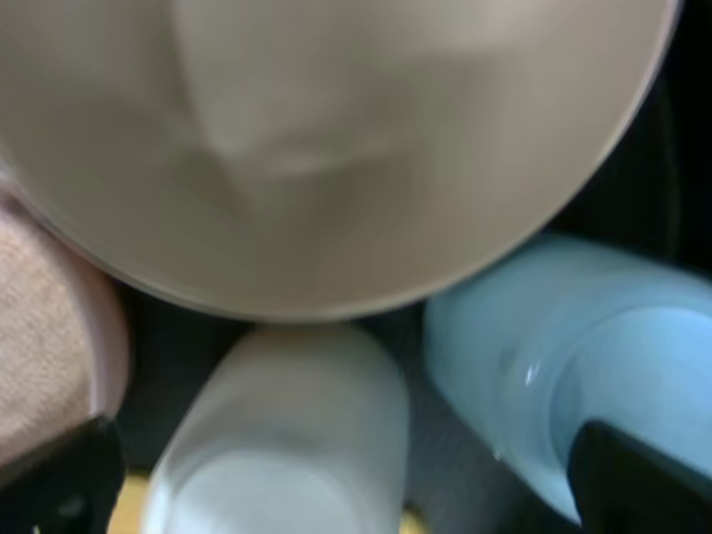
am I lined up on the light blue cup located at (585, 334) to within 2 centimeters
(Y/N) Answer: N
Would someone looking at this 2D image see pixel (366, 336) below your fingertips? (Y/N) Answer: N
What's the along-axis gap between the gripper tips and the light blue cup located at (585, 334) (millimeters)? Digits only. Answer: 15
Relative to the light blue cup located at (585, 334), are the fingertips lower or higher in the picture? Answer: lower
